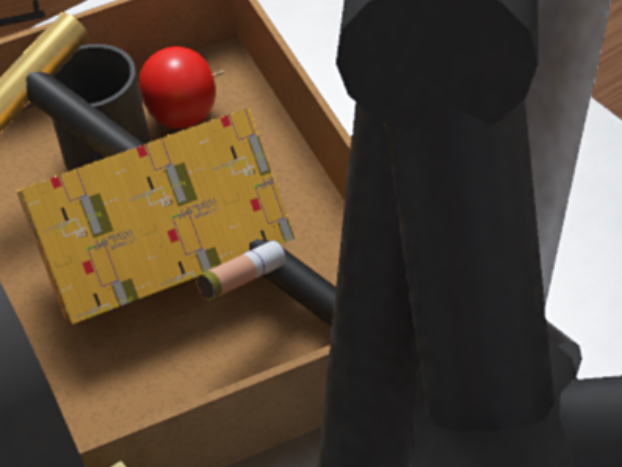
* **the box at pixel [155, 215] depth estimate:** 38.7 inches
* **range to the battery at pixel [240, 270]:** 37.6 inches
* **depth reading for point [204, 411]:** 35.0 inches
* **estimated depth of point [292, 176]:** 43.7 inches
